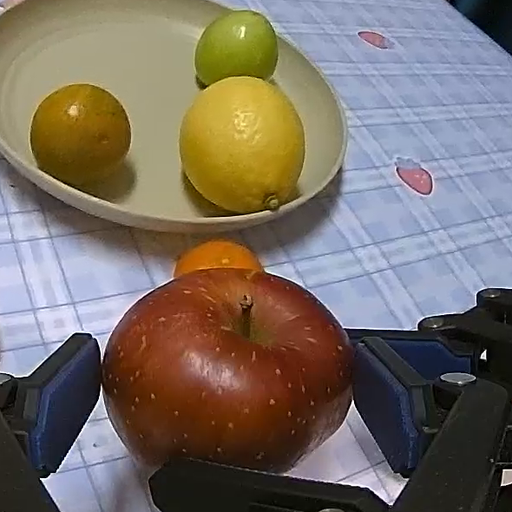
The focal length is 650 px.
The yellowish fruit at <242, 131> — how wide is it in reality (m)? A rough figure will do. 0.05 m.
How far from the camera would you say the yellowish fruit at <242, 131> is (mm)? 267 mm.
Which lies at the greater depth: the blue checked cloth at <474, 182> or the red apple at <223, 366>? The blue checked cloth.
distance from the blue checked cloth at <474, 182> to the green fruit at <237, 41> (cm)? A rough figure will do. 17 cm.
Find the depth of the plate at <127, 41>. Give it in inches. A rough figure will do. 15 in.
